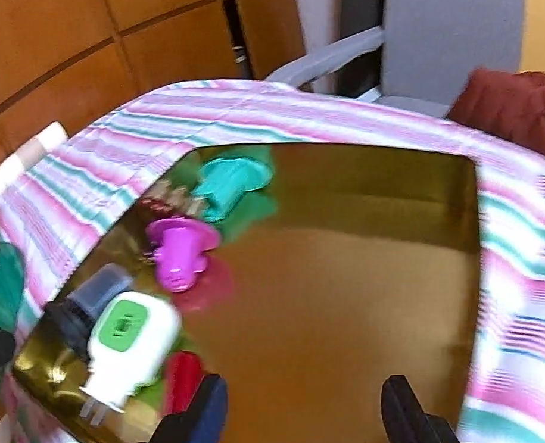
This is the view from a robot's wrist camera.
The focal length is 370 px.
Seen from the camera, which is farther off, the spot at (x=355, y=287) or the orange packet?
No orange packet in view.

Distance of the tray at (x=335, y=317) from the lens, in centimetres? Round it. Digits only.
23

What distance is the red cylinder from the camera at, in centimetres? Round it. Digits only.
19

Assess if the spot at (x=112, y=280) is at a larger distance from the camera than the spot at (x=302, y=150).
No.

